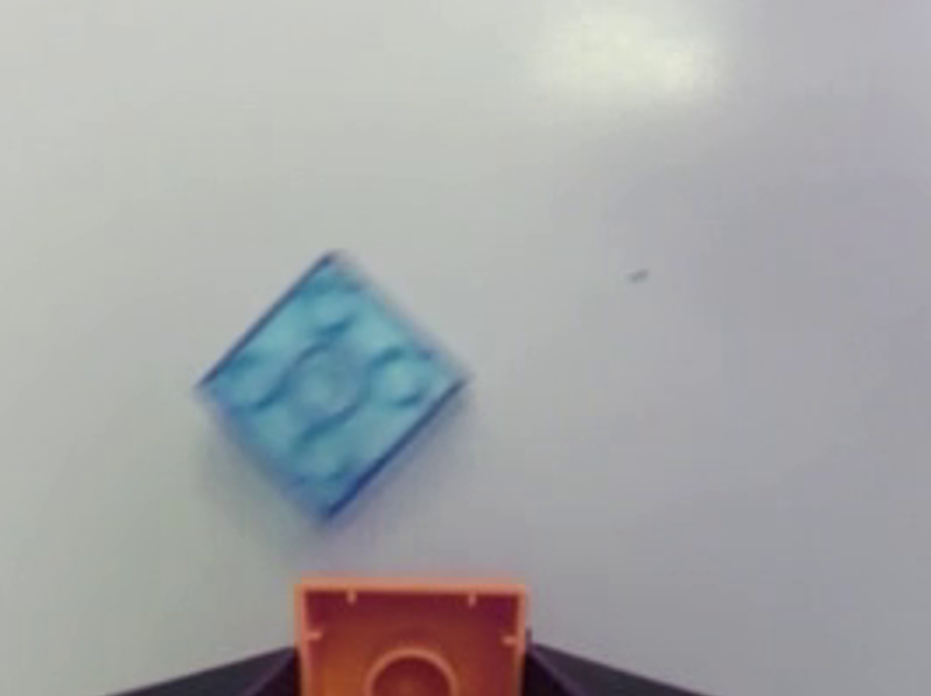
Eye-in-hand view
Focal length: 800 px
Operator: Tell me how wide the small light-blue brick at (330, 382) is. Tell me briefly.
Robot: I'd put it at 3.3 cm.
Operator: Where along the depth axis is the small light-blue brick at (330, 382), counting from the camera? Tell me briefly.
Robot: It's roughly 12.2 cm from the lens.
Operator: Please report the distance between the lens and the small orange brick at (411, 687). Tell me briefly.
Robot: About 10.9 cm from the camera.
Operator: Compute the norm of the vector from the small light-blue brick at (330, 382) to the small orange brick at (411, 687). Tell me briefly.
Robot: Close to 4.7 cm.
